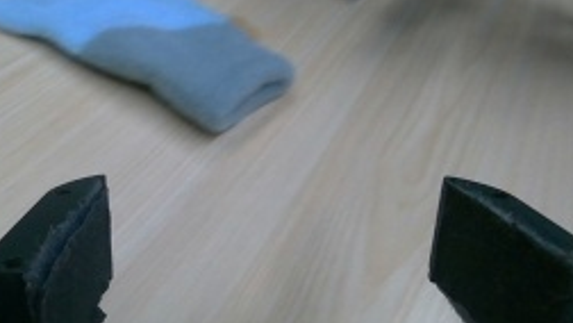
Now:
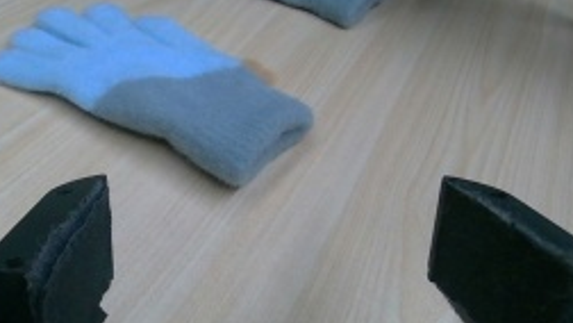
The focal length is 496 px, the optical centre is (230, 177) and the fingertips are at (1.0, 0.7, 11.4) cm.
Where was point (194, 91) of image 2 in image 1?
[180, 42]
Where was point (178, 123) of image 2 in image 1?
[162, 70]
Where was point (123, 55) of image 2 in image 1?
[112, 5]
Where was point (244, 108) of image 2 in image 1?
[228, 59]
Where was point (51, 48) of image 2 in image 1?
out of view
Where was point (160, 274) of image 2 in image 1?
[135, 210]
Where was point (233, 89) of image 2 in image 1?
[218, 42]
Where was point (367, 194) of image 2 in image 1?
[342, 149]
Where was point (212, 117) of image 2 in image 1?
[196, 65]
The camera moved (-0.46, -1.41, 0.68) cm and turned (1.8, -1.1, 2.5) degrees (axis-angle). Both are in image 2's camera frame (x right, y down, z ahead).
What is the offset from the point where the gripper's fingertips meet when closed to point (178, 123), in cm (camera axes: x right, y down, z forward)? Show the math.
In image 1: (162, 70)
Lens distortion: small
Corrected for the turn = (162, 70) rotated by (-1.8, 1.1, -2.5) degrees = (168, 89)
Shift in y = 89 − 123 = -34 px
Pixels from centre = 89 − 177 = -88 px
Depth = (focal length × move down − pixels from centre × move ahead) ÷ shift = (496 × (-1.41) − (-88) × 0.68) ÷ (-34) = (-699.36 − (-59.84)) ÷ (-34) = -639.52 ÷ (-34) = 18.8 cm
Right of the camera = (x − centre x) × depth ÷ focal length = (178 − 230) × 18.8 ÷ 496 = -2.0 cm
Down from the camera = (y − centre y) × depth ÷ focal length = (123 − 177) × 18.8 ÷ 496 = -2.0 cm
From the fingertips = (right, down, depth) − fingertips = (-2.0, -2.0, 18.8) − (1.0, 0.7, 11.4) = (-3.0, -2.7, 7.4) cm
Between the fingers? no
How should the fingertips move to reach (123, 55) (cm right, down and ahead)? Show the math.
In image 1: (112, 5)
Lens distortion: small
Corrected for the turn = (112, 5) rotated by (-1.8, 1.1, -2.5) degrees = (116, 28)
Shift in y = 28 − 55 = -27 px
Pixels from centre = 28 − 177 = -149 px
Depth = (focal length × move down − pixels from centre × move ahead) ÷ shift = (496 × (-1.41) − (-149) × 0.68) ÷ (-27) = (-699.36 − (-101.32)) ÷ (-27) = -598.04 ÷ (-27) = 22.1 cm
Right of the camera = (x − centre x) × depth ÷ focal length = (123 − 230) × 22.1 ÷ 496 = -4.8 cm
Down from the camera = (y − centre y) × depth ÷ focal length = (55 − 177) × 22.1 ÷ 496 = -5.4 cm
From the fingertips = (right, down, depth) − fingertips = (-4.8, -5.4, 22.1) − (1.0, 0.7, 11.4) = (-5.8, -6.1, 10.7) cm
Between the fingers? no
